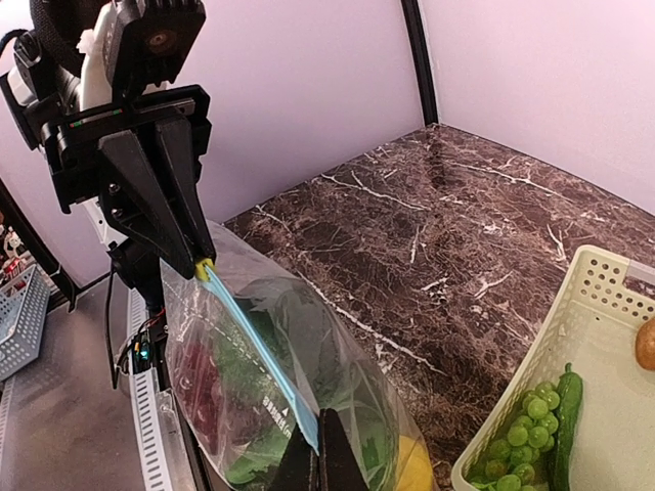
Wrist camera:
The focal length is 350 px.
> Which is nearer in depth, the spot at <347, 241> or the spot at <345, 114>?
The spot at <347, 241>.
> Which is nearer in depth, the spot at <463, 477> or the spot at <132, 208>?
The spot at <132, 208>.
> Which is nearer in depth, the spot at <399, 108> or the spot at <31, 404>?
The spot at <31, 404>.
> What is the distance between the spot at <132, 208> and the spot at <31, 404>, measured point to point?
59 centimetres.
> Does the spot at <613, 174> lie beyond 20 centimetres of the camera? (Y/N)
Y.
